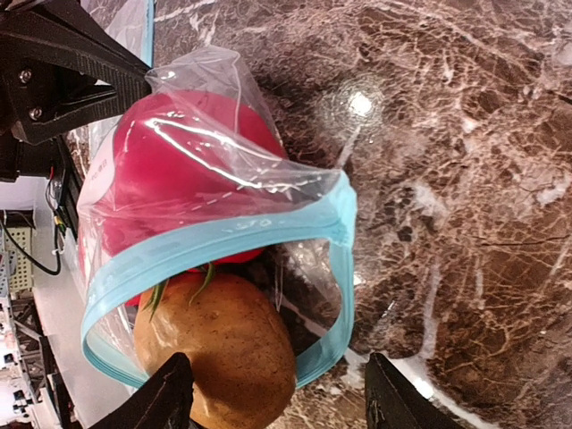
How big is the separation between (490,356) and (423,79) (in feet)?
0.34

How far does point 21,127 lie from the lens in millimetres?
111

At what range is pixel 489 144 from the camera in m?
0.09

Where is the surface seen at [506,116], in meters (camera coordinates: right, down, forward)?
(0.077, -0.033, 0.080)

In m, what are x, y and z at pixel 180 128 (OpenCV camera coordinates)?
(-0.029, -0.027, 0.088)

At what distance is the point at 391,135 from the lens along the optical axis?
0.350ft

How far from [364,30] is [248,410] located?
6.13 inches

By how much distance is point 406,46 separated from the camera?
10.0cm

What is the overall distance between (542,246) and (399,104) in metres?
0.07

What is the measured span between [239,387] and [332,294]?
5.3 cm

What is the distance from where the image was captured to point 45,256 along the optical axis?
1.600 ft

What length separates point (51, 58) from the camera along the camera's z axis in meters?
0.09

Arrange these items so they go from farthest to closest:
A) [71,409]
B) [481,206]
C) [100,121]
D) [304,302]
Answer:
[71,409] → [100,121] → [304,302] → [481,206]

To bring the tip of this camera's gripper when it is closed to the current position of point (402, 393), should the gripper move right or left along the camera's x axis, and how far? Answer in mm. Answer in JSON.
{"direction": "right", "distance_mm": 32}

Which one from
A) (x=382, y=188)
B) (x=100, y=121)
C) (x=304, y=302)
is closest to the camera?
(x=382, y=188)

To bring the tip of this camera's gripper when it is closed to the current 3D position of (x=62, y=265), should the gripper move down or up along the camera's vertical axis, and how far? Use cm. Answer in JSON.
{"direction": "down", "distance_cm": 2.5}

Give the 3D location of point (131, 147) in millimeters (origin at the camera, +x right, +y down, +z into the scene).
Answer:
(-45, -21, 86)

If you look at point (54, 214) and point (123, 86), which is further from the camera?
point (54, 214)

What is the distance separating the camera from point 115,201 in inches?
3.39

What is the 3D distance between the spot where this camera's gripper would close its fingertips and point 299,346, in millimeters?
41

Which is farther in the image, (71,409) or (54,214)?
(71,409)

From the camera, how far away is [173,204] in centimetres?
8.4

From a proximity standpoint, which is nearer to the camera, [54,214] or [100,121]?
[100,121]

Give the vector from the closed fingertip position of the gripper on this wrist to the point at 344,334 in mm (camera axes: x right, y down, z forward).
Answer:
(27, -3, 23)

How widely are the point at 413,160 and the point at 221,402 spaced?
0.11 metres

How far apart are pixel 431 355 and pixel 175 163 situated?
0.363 feet

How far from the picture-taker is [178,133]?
0.287ft
